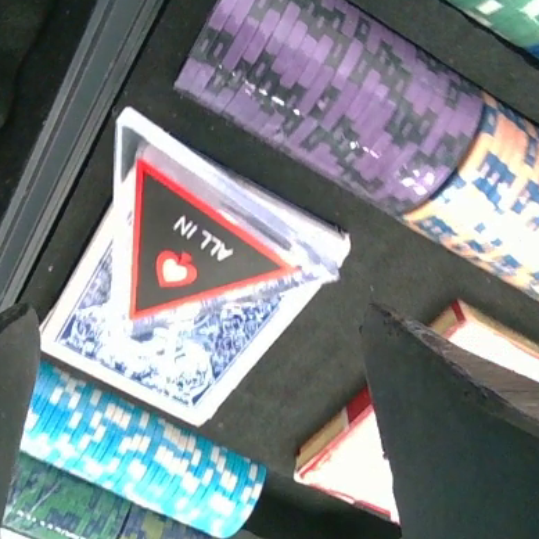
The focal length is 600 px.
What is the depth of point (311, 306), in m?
0.189
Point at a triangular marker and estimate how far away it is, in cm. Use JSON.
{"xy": [200, 257], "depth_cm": 16.8}
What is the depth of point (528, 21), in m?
0.131
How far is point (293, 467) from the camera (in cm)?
23.3
